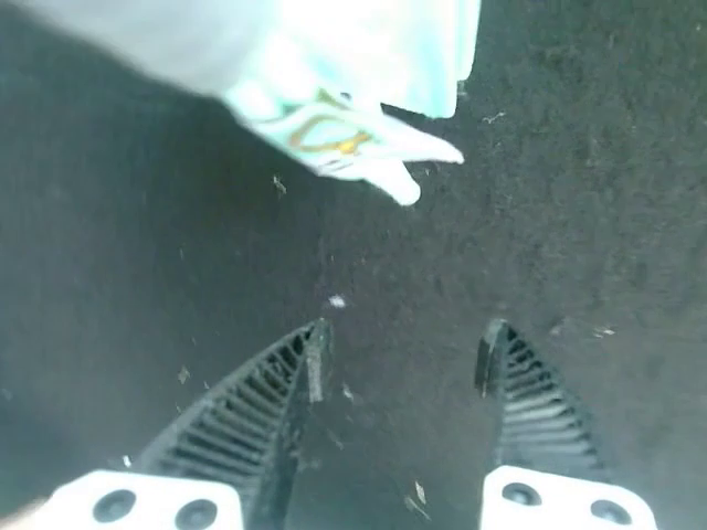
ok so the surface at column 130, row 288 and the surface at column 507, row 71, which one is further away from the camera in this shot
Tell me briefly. It would be the surface at column 130, row 288.
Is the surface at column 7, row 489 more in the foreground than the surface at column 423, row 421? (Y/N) N
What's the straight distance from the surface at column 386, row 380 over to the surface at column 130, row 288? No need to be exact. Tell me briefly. 127 mm or so.
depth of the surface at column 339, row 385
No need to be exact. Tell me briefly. Around 223 mm.
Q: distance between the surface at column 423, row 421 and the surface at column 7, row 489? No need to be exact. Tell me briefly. approx 215 mm
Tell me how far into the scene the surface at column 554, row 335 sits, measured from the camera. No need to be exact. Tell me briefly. 204 mm or so.
